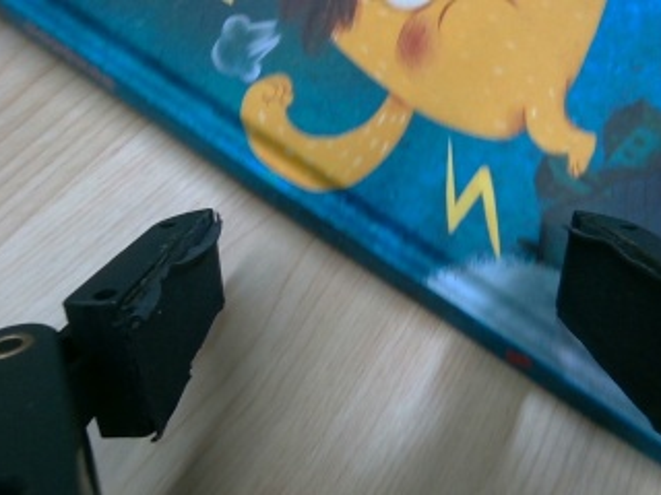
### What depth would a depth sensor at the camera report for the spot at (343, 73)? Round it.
10 centimeters.

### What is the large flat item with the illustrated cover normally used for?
Reading

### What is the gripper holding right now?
Nothing

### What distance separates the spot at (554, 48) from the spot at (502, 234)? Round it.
5 centimeters.

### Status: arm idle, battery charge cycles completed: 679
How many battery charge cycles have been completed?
679 cycles

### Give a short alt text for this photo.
Open gripper over an illustrated book on a wooden surface

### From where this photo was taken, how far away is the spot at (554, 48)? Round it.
10 centimeters.

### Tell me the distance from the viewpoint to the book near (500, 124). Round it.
10 centimeters.

